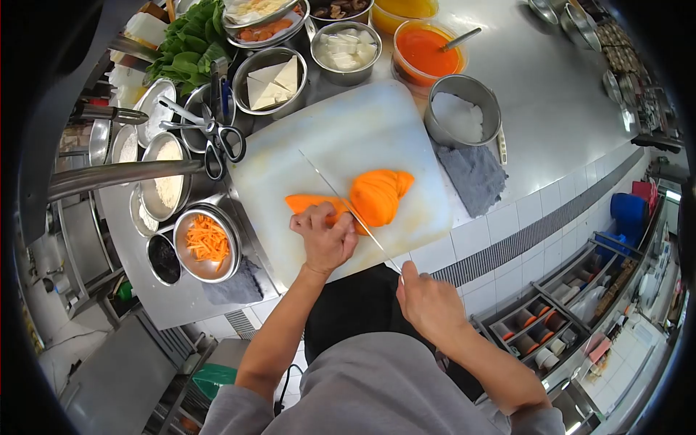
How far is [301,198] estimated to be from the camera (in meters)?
0.38

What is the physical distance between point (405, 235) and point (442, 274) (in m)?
1.16

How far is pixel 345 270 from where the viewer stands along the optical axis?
46.2cm

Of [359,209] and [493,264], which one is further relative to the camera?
[493,264]

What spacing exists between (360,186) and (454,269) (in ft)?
4.23

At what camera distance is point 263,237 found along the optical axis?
432mm

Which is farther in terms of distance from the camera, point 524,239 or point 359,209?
point 524,239

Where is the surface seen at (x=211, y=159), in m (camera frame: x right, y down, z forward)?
(-0.246, -0.126, 0.311)

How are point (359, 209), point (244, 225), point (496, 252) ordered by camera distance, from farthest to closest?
1. point (496, 252)
2. point (244, 225)
3. point (359, 209)

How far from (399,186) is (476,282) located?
4.568ft

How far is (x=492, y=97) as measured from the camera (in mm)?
293

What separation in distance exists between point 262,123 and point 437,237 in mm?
450

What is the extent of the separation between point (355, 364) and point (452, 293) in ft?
0.63

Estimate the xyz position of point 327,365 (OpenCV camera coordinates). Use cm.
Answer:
(-5.1, 24.5, 35.6)

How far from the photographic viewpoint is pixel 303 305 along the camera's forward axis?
372 millimetres

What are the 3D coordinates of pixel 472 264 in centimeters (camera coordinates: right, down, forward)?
(83.4, 23.1, 142.4)

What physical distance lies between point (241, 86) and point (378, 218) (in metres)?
0.36

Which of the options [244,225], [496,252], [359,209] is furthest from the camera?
[496,252]

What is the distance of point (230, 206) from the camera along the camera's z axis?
17.54 inches

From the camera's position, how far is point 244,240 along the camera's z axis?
1.532 feet

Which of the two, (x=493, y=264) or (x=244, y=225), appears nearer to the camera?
(x=244, y=225)

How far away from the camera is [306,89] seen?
377 millimetres

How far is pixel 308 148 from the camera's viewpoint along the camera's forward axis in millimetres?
388
